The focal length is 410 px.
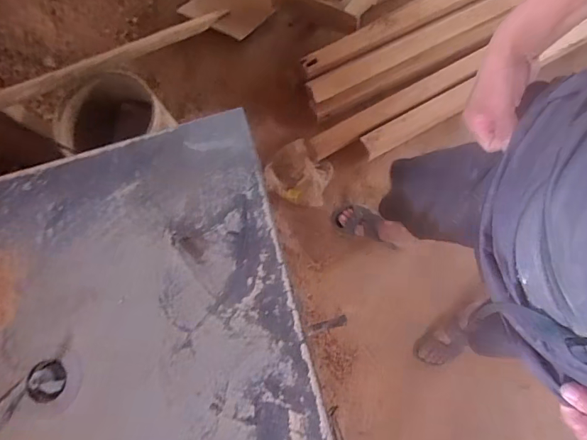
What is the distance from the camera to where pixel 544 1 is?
38.6 centimetres

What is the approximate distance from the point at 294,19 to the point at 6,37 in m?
0.965

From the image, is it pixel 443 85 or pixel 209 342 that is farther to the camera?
pixel 443 85

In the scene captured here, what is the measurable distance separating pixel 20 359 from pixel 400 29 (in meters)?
1.411

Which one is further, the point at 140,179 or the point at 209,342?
the point at 140,179

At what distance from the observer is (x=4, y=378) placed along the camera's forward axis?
0.575 metres

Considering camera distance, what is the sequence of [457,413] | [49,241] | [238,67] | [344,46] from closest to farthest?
[49,241] < [457,413] < [344,46] < [238,67]

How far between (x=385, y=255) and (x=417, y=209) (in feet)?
2.088

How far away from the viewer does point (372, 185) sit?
4.614ft

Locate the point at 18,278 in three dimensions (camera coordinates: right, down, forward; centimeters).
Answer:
(-38.4, 8.2, 60.5)

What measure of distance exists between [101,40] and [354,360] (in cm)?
151.8

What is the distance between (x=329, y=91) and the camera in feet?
4.694

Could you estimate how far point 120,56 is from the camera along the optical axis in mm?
1198

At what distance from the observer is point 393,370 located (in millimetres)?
1268

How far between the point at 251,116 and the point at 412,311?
3.052 ft

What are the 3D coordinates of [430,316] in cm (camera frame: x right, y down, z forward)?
(45.0, 31.5, 131.1)

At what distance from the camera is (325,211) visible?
1401 mm

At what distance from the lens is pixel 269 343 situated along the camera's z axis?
54.4 centimetres

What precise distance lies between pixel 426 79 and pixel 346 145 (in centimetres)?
37.5

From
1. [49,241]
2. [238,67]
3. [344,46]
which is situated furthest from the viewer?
[238,67]

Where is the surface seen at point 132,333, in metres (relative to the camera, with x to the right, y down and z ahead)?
(-0.216, 0.153, 0.569)

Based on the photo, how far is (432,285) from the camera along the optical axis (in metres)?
1.334

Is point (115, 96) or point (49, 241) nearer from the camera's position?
point (49, 241)
